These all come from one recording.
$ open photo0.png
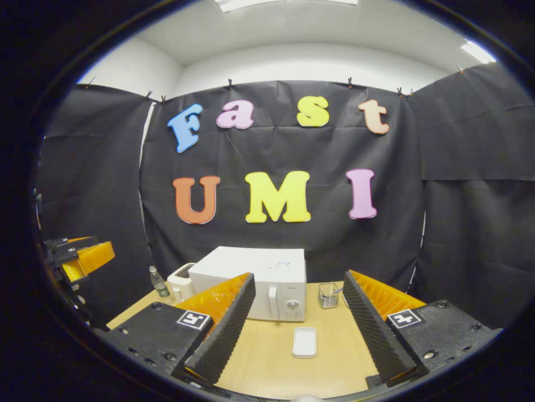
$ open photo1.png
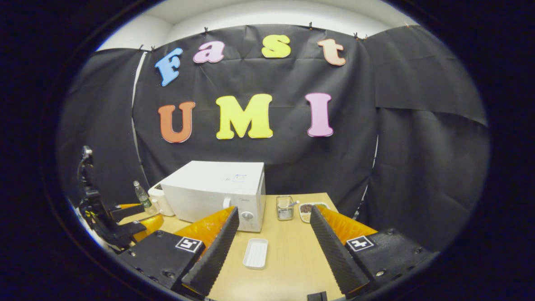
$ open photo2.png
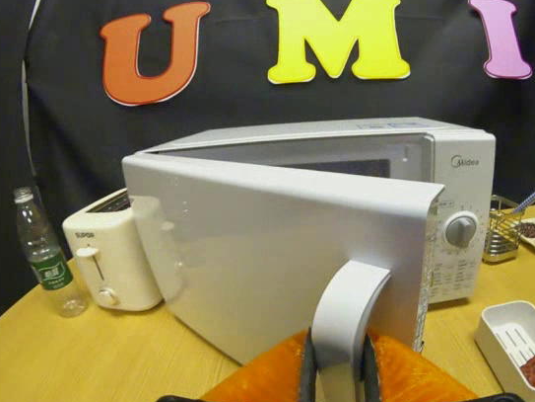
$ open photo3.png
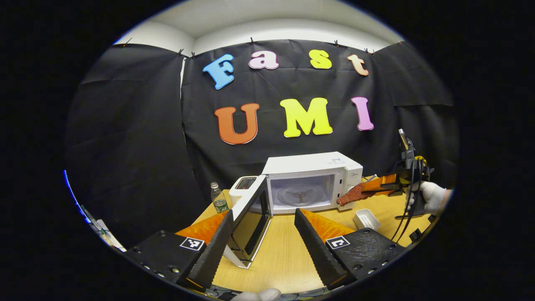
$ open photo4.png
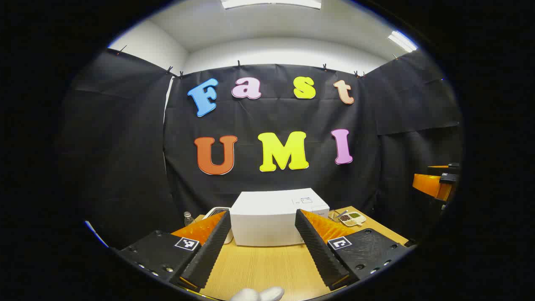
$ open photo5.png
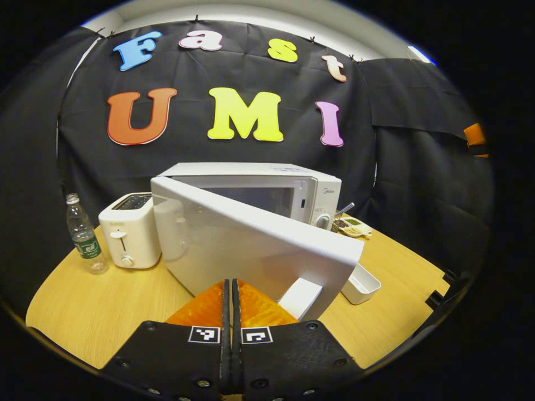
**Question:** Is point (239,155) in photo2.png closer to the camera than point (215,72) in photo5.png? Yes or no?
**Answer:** Yes.

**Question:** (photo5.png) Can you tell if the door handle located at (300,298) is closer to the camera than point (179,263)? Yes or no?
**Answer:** Yes.

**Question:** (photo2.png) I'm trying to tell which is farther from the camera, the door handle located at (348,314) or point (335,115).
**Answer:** point (335,115)

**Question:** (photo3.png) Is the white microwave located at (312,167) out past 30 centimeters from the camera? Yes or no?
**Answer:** Yes.

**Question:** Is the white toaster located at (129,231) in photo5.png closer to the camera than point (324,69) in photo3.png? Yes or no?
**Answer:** Yes.

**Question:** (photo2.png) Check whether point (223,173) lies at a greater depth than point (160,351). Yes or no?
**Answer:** No.

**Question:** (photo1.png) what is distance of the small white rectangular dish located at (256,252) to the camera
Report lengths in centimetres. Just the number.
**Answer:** 40.1

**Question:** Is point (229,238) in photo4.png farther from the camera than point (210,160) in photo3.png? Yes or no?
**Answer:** No.

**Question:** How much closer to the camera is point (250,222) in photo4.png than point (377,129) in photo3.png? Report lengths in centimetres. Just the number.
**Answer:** 32.1

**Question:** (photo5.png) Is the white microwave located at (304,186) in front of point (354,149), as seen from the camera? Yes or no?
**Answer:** Yes.

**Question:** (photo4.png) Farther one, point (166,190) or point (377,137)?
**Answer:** point (377,137)

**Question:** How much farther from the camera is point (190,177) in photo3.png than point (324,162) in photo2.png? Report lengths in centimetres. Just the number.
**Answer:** 49.5

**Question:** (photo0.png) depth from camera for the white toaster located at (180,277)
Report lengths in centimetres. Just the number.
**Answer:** 63.5

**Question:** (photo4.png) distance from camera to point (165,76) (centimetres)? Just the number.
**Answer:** 67.9

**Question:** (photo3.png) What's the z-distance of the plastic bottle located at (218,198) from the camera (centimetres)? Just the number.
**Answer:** 47.6

